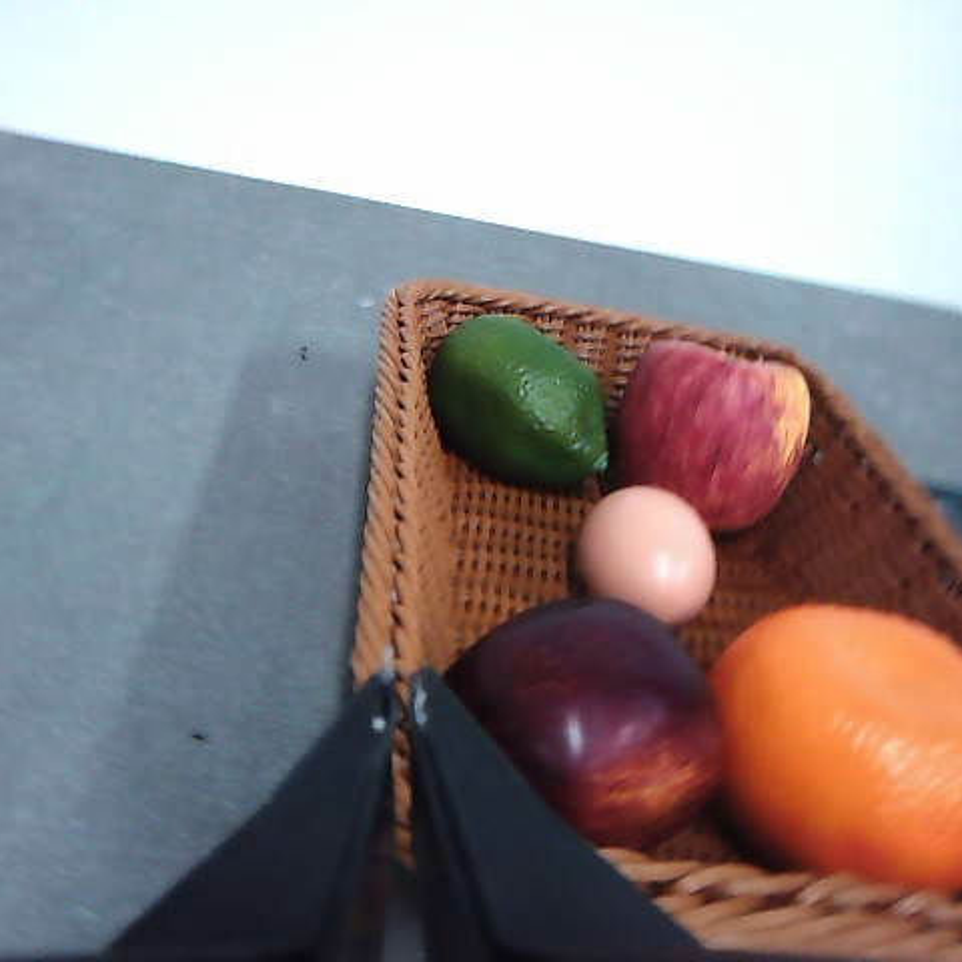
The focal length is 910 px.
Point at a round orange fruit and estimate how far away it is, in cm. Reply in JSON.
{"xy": [872, 740], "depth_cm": 21.0}
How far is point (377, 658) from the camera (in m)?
0.208
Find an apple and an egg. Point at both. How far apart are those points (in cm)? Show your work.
Apple: at (712, 421), depth ~ 33.4 cm
Egg: at (646, 550), depth ~ 29.2 cm
Gap across the image ~ 5.6 cm
Depth gap = 33.4 - 29.2 = 4.2 cm
Straight-line distance = sqrt(gap across the image**2 + depth gap**2) = sqrt(5.6**2 + 4.2**2) = 7.0 cm
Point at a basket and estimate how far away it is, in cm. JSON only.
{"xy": [461, 550], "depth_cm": 33.4}
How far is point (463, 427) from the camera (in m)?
0.368
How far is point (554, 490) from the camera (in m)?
0.377
